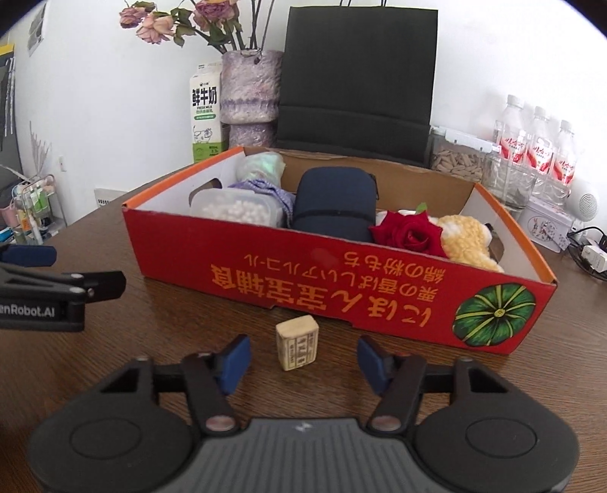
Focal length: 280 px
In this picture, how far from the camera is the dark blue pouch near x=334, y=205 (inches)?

8.8

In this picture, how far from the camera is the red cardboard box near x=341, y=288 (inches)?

6.9

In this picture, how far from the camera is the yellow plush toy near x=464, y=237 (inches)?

7.8

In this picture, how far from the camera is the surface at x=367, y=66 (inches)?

13.6

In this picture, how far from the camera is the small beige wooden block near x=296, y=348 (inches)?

6.2

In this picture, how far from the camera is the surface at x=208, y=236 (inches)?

7.1

